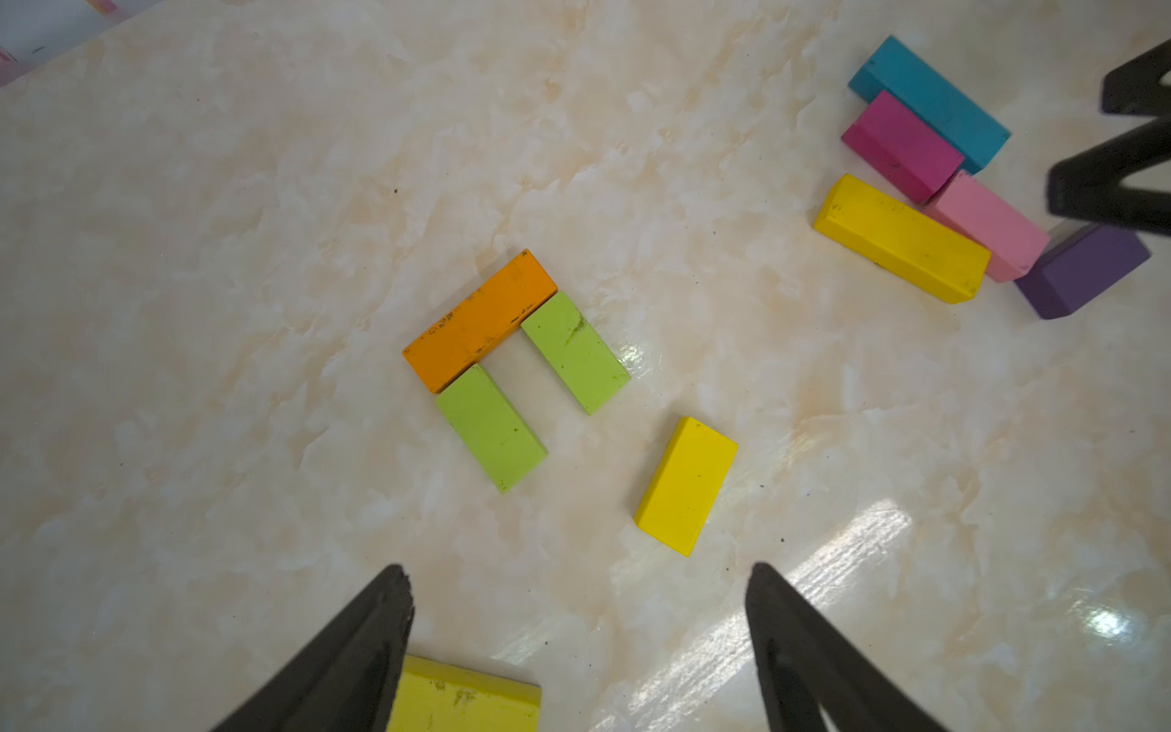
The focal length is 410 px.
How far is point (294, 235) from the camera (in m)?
0.245
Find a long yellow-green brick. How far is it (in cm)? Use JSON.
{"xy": [466, 698], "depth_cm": 19.8}
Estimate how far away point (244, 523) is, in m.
0.222
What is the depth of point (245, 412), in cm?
23.0
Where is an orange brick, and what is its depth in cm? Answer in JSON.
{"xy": [481, 320], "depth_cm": 22.4}
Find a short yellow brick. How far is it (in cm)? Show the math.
Pixel: (686, 487)
Edges: (659, 541), (712, 429)
Span in pixels = √((712 − 659)² + (541 − 429)²) = 124 px
Actual span ≈ 6.0 cm
Depth = focal length × actual span ÷ span in pixels = 410 × 6.0 ÷ 124 = 19.8 cm
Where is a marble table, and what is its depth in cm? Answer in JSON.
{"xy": [191, 253], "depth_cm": 24.3}
